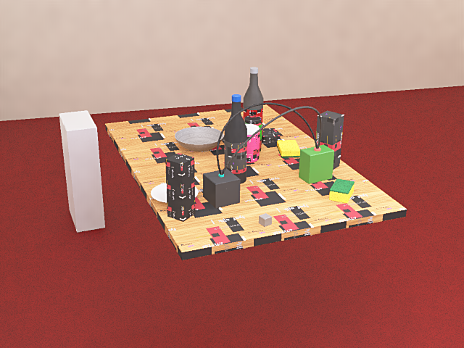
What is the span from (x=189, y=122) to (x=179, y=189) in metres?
0.861

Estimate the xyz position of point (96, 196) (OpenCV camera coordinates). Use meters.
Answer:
(-0.735, 0.124, 3.510)

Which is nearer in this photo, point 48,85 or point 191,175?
point 191,175

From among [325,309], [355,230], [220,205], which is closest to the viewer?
[220,205]

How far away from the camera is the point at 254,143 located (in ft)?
7.595

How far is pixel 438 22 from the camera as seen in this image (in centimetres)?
581.2

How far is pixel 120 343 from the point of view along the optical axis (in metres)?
2.719

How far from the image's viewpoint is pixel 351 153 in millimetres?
4618

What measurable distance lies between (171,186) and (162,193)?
195mm

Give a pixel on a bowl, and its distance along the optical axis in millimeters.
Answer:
[199, 138], 2528 millimeters

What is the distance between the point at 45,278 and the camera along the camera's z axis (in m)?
3.153

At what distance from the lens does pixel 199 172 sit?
226.5 centimetres

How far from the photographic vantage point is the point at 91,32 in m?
5.052

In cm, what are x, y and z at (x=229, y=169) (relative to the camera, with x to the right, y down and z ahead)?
(-0.9, -1.6, 216.6)

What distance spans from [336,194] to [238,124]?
389 millimetres

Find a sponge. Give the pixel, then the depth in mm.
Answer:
(288, 148), 2401 mm

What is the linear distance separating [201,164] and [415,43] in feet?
13.421

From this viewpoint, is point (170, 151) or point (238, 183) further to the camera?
point (170, 151)

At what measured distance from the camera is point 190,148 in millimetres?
2397
